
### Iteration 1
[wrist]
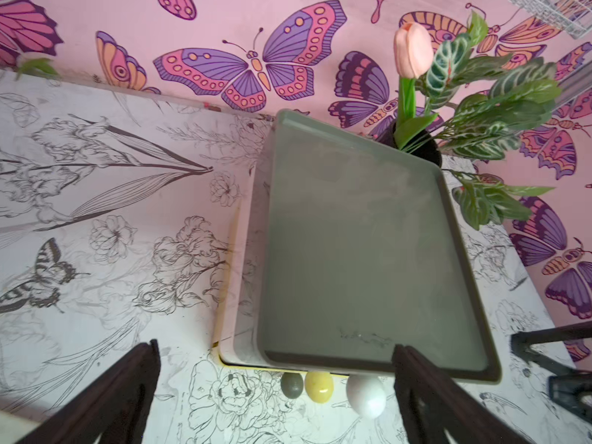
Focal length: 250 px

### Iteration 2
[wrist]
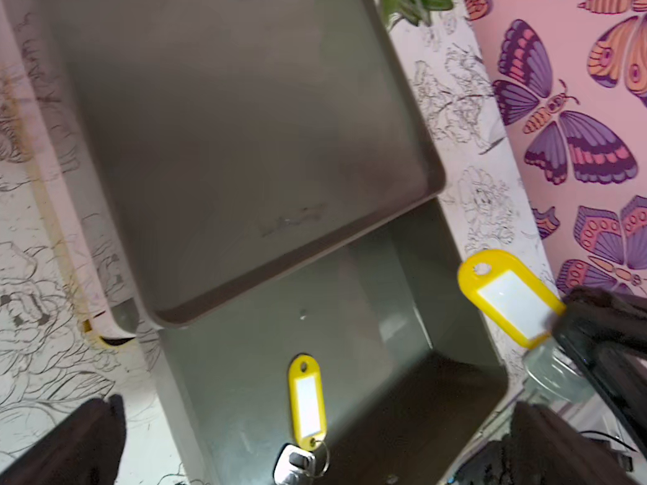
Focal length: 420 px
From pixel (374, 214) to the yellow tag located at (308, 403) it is 4 inches.
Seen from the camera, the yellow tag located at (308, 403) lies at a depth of 10 inches.
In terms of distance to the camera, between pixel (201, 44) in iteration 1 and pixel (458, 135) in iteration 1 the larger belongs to pixel (201, 44) in iteration 1.

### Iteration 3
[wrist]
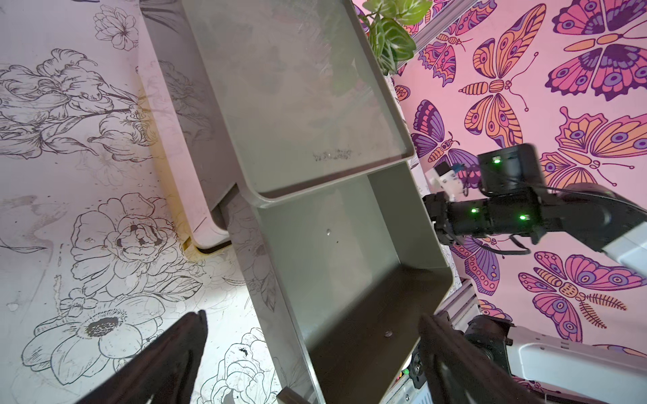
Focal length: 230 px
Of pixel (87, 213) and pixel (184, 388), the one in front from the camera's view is pixel (184, 388).

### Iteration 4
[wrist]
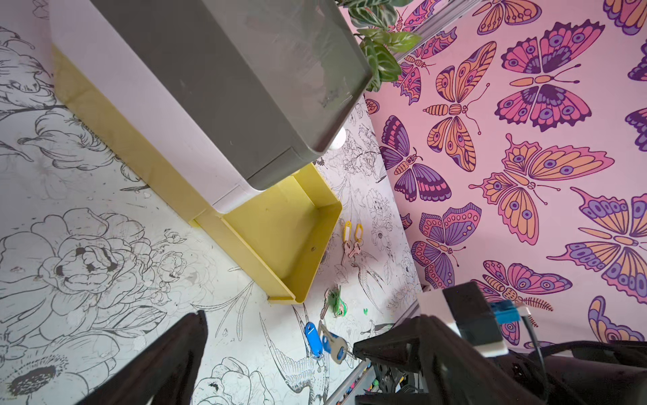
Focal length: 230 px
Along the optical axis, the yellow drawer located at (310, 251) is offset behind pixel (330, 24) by 6 inches.
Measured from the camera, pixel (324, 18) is 9 inches away.
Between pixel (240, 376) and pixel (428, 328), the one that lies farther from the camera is pixel (240, 376).
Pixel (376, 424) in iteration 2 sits 11 inches from the camera.
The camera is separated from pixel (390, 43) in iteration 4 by 10 inches.

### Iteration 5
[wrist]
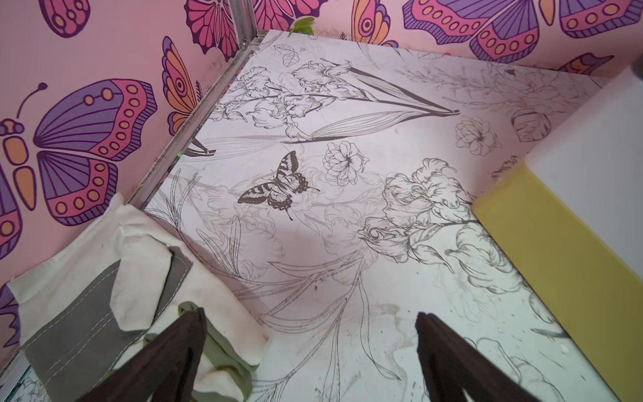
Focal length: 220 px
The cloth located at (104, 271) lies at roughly 8 inches from the camera.
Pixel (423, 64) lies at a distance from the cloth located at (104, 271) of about 19 inches.
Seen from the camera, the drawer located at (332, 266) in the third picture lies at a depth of 8 inches.
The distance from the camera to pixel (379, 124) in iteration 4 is 32 inches.
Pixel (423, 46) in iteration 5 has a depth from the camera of 16 inches.
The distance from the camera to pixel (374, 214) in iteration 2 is 9 inches.
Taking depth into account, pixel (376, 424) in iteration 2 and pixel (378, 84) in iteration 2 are 8 inches apart.
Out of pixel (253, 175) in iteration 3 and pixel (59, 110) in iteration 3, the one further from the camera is pixel (59, 110) in iteration 3.
